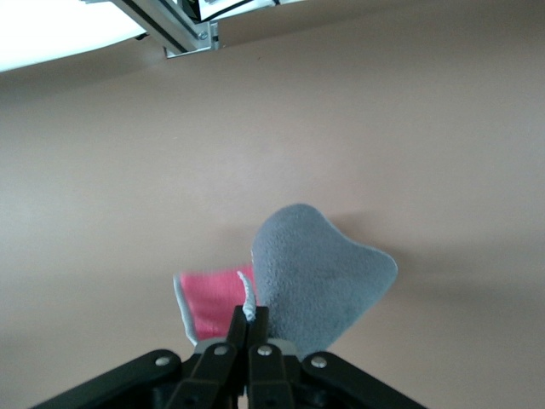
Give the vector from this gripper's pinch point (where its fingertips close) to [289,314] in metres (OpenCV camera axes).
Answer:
(0.018, -0.004, 0.005)

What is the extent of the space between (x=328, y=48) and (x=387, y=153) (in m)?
0.165

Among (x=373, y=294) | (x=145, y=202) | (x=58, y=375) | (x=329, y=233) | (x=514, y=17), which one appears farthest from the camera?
(x=58, y=375)

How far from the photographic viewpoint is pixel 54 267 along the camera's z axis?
21.88 inches

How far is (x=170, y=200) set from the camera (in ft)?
1.655

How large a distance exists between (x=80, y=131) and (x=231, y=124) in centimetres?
26.2

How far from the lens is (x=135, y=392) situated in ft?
0.317

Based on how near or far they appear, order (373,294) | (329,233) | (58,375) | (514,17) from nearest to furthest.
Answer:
(373,294)
(329,233)
(514,17)
(58,375)

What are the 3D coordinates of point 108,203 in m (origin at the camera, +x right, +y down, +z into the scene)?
(-0.268, -0.004, 0.529)

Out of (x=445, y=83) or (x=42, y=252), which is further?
(x=42, y=252)

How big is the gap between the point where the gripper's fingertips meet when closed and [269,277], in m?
0.030

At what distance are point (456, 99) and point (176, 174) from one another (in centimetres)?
39.8

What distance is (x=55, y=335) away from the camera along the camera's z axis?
1.832ft

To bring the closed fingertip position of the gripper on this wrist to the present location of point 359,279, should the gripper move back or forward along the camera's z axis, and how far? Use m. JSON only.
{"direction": "forward", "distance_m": 0.034}

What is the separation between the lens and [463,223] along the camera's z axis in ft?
1.359

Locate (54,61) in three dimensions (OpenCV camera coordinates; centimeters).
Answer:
(-36.9, -24.1, 54.5)

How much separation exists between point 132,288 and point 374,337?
37.3cm

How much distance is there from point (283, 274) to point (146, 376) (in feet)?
0.320

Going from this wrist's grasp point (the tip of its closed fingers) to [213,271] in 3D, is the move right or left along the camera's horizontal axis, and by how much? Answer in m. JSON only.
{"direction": "left", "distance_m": 0.081}

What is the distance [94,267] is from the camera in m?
0.538

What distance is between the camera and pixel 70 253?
548 millimetres

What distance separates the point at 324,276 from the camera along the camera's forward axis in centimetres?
19.2

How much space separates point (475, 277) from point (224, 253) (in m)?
0.337

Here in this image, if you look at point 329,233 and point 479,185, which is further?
point 479,185

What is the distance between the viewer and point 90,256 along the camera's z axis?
539mm

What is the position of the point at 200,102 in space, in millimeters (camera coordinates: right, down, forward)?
(-110, -154, 490)

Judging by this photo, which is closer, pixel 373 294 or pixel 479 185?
pixel 373 294
